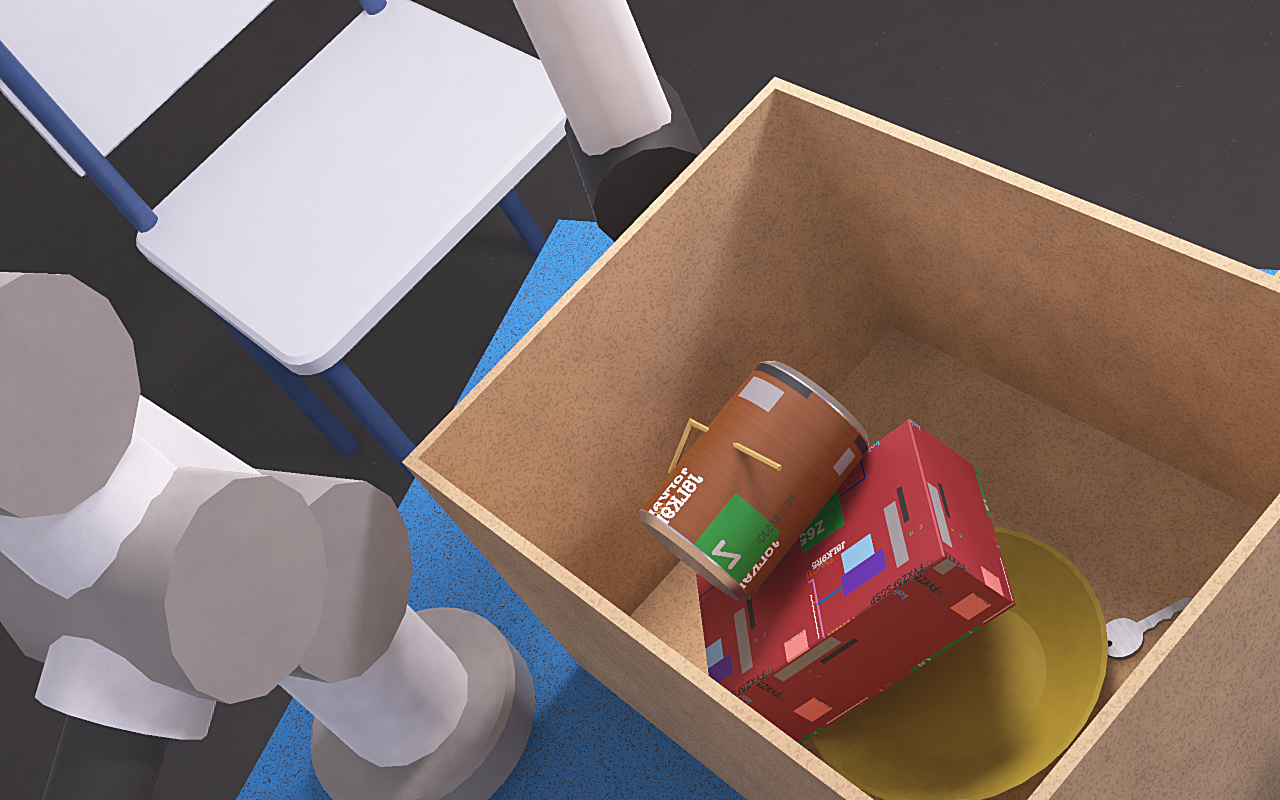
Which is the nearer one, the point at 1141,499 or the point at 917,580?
the point at 917,580

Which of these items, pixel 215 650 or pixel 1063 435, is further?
pixel 1063 435

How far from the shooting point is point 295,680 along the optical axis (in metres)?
1.021

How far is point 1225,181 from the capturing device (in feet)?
7.038

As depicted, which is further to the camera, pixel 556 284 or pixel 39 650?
pixel 556 284

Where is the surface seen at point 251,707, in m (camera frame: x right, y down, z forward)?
(-0.477, 0.378, 2.275)

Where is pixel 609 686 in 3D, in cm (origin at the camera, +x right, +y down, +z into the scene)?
(-1.8, 16.9, 109.6)

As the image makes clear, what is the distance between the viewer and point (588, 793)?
1071 millimetres

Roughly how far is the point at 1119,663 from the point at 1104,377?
155 mm

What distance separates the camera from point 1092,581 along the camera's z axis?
1.015 metres

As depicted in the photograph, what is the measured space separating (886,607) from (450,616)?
0.329 meters

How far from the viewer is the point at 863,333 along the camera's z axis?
1169 mm

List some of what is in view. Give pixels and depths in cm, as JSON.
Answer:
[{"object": "box", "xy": [863, 589], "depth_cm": 93.3}, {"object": "can", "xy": [747, 497], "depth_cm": 94.3}]

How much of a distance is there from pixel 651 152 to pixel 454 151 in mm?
965

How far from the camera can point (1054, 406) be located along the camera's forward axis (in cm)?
109.4

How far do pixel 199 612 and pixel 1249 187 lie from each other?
1605 mm

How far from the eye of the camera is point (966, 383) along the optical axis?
1.134 metres

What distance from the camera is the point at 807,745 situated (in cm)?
102.7
